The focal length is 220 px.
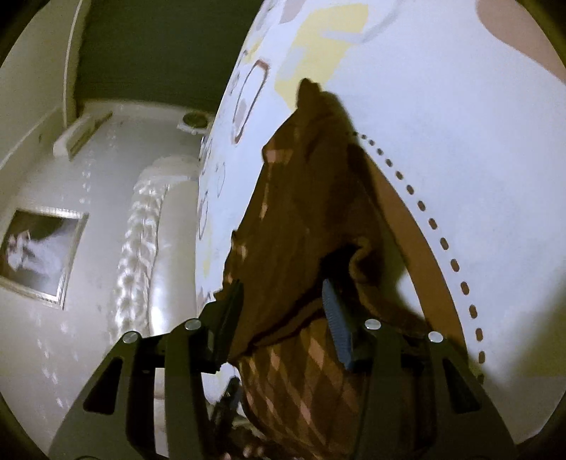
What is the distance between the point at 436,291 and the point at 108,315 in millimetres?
1378

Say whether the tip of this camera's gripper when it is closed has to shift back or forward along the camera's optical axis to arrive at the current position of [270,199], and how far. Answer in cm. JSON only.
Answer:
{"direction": "forward", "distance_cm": 11.9}

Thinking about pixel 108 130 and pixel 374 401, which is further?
pixel 108 130

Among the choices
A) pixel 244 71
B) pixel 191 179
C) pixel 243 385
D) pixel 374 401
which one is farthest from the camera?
pixel 191 179

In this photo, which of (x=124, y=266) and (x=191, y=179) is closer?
(x=124, y=266)

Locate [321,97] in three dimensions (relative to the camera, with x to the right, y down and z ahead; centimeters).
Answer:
(3.5, -11.8, 17.0)

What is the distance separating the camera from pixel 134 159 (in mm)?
1785

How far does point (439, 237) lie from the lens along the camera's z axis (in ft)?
0.279

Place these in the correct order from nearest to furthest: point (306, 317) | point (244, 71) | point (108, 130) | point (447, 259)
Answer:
point (447, 259) < point (306, 317) < point (244, 71) < point (108, 130)

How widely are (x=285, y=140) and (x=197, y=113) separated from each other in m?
2.738

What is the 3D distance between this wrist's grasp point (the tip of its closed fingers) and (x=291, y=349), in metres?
0.087

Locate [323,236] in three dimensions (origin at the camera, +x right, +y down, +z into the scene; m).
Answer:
(0.026, 0.005, 0.134)

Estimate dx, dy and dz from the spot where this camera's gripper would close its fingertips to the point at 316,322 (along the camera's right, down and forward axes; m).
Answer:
(0.025, 0.035, 0.024)

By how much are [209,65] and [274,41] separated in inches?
90.34

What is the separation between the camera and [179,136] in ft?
7.114

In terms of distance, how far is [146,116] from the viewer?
221.6cm

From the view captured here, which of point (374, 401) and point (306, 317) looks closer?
point (374, 401)

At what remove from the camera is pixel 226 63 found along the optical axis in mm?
1952

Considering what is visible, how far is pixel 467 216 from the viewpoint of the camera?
0.072 meters

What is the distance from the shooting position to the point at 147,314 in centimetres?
89.4

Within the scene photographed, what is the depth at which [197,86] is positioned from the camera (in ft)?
6.934

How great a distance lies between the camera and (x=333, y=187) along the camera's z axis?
0.450ft

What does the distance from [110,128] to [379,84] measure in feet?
10.177

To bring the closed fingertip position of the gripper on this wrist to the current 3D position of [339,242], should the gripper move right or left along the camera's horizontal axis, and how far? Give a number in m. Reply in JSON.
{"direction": "right", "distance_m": 0.033}

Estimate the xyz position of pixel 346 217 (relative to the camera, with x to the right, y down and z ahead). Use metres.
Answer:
(0.040, -0.007, 0.132)

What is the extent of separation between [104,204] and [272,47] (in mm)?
1832

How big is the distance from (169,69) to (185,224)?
2078 mm
